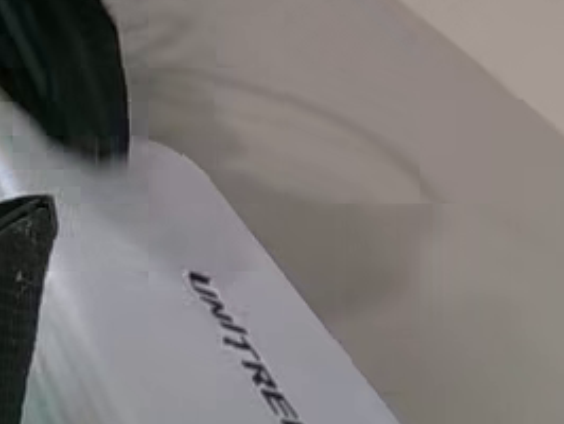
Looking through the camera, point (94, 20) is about 21.2 centimetres away.
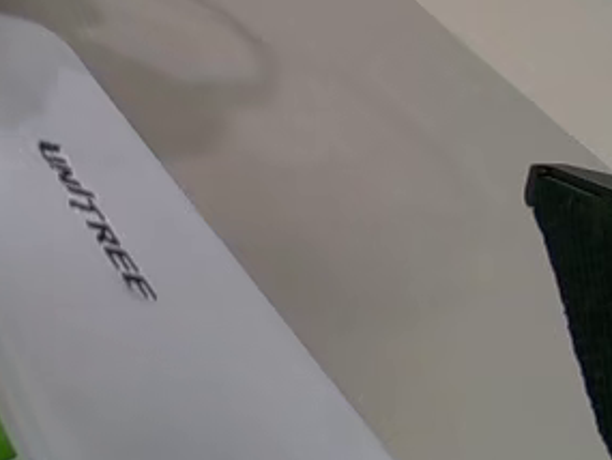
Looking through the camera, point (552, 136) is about 33.5 centimetres away.
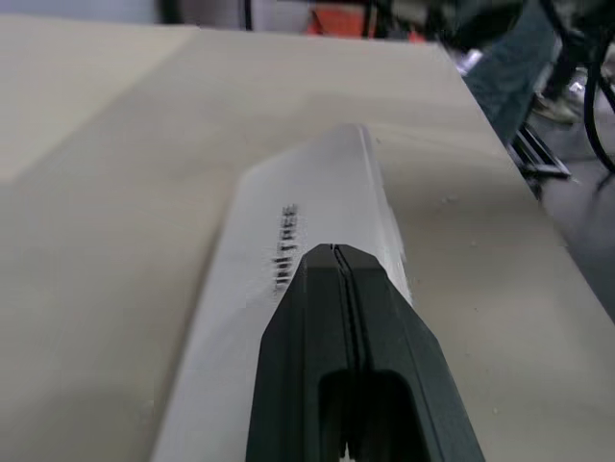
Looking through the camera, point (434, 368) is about 6.2 centimetres away.
